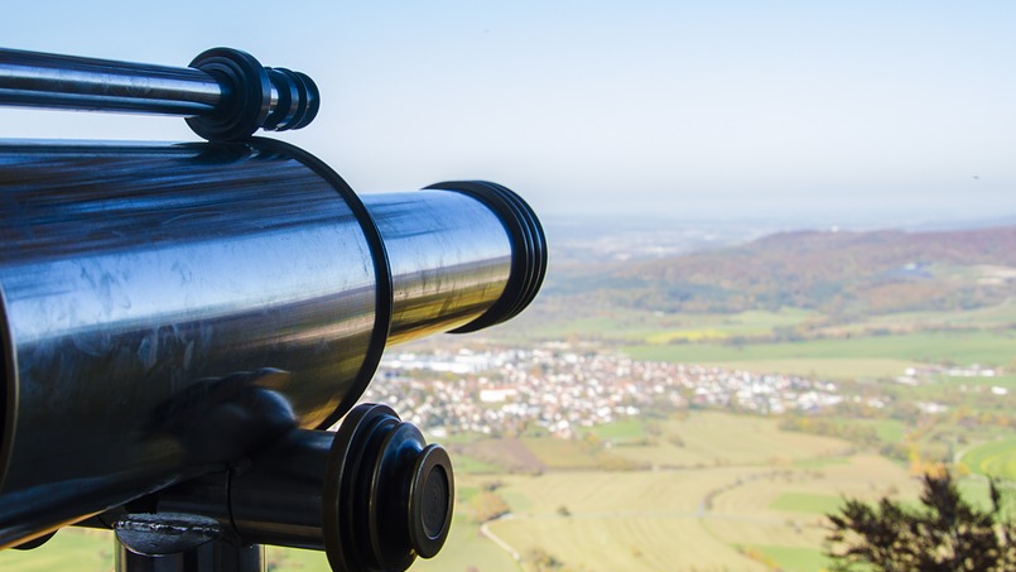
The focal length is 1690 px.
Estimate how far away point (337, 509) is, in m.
0.841
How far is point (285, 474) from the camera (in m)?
0.871
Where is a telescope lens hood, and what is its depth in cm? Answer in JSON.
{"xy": [520, 248], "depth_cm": 124.2}
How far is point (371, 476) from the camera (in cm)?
84.7
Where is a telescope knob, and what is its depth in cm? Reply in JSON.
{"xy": [384, 496], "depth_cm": 85.5}
